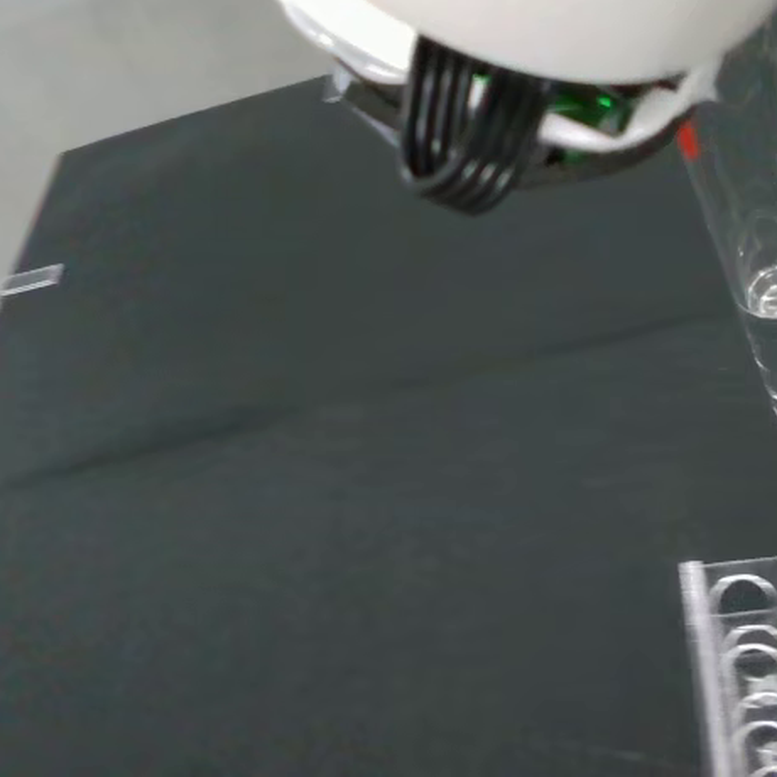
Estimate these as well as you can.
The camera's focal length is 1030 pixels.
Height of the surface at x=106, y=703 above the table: 0 centimeters.
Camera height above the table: 38 centimeters.
